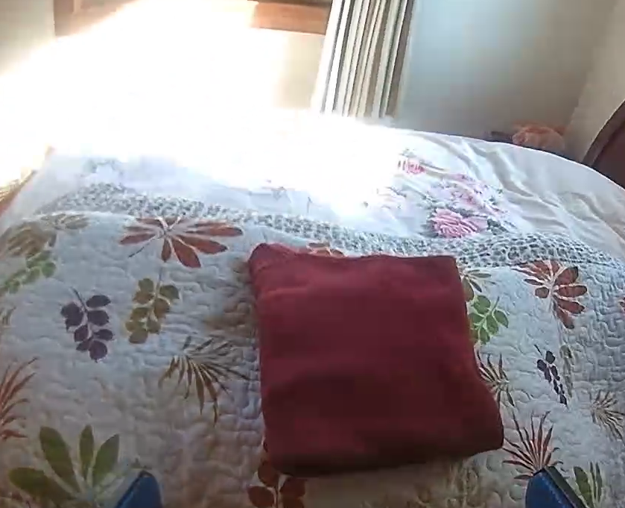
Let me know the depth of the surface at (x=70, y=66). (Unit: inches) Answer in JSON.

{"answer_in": 79.3}

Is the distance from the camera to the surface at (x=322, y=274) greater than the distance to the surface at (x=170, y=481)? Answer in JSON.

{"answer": true}

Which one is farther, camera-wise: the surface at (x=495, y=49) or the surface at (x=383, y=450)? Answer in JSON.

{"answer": "surface at (x=495, y=49)"}

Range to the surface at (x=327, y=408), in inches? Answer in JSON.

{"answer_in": 15.7}

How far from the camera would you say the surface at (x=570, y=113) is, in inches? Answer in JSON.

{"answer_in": 83.7}

